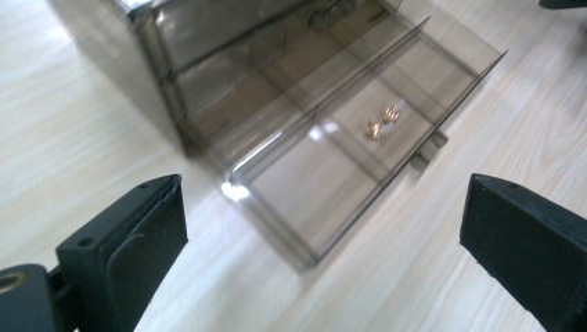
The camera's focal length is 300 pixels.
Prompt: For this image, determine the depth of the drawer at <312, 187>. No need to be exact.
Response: It's 19 cm away.

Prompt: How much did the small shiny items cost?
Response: Can't tell from the photo.

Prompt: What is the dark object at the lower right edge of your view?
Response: It looks like one of the black fingers of my own gripper.

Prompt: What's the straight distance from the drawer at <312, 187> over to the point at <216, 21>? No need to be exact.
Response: Roughly 11 cm.

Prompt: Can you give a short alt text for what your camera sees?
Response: A clear, smoky plastic drawer unit on a pale wood-grain surface, with an open drawer holding small gold-coloured items.

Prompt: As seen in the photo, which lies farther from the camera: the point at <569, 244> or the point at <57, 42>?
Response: Looks like the point at <57, 42>.

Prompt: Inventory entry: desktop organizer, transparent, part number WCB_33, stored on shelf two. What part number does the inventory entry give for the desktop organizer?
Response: WCB_33

